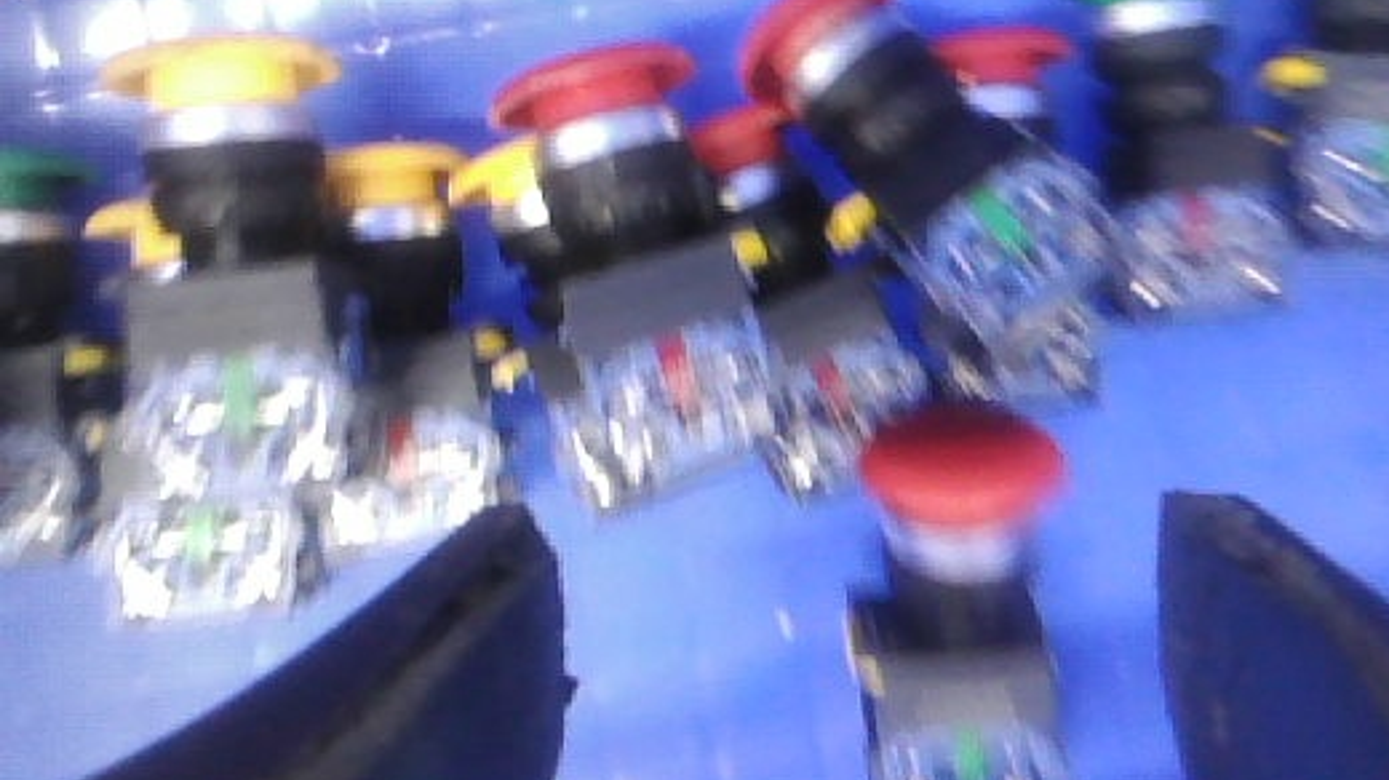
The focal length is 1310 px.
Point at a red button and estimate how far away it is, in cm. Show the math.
Position in the image: (957, 466)
Endpoints: (861, 466), (1064, 466)
Size in the image = 1064 - 861 = 203 px
Real size ≈ 3.7 cm
Distance = focal length · real size / size in the image = 1310 · 3.7 / 203 = 23.9 cm
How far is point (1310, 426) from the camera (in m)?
0.294
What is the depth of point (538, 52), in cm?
29.2
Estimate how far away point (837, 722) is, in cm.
28.1
